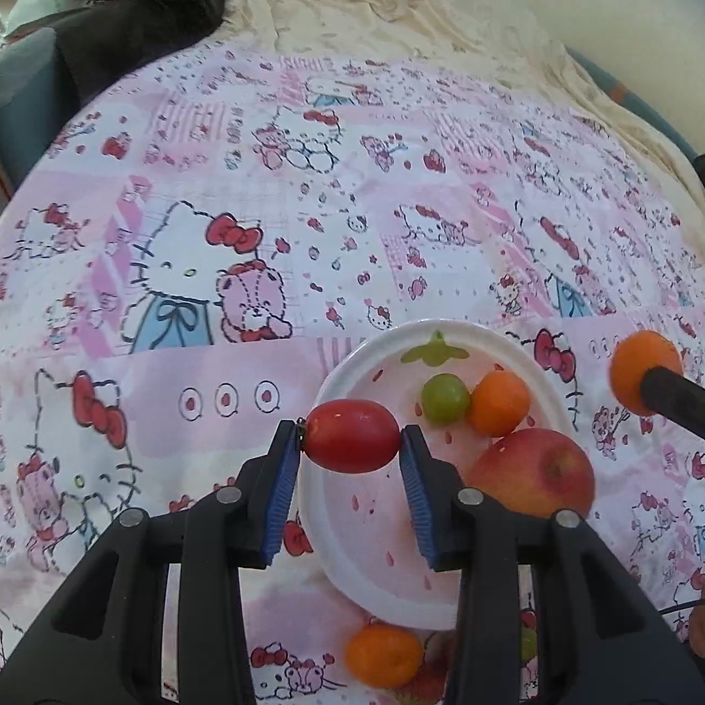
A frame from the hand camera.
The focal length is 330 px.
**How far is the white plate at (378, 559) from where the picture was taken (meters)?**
0.167 meters, roughly.

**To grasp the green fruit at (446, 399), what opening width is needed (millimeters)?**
Somewhere near 32 millimeters.

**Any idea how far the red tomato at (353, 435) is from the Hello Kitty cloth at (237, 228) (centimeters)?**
It comes to 18.8 centimeters.

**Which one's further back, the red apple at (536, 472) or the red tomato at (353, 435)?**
The red apple is deeper.

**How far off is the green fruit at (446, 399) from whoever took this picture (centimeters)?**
Close to 19.6 centimeters.

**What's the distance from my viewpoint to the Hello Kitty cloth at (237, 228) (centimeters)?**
Estimated at 22.8 centimeters.

